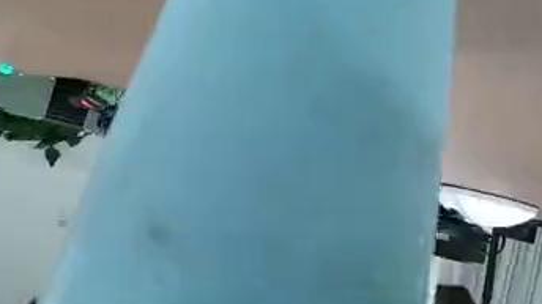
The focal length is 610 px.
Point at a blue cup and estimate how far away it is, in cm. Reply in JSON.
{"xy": [245, 265], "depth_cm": 8.6}
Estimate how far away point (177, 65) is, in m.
0.10
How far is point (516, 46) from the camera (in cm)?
16.4
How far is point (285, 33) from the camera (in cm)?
9.8
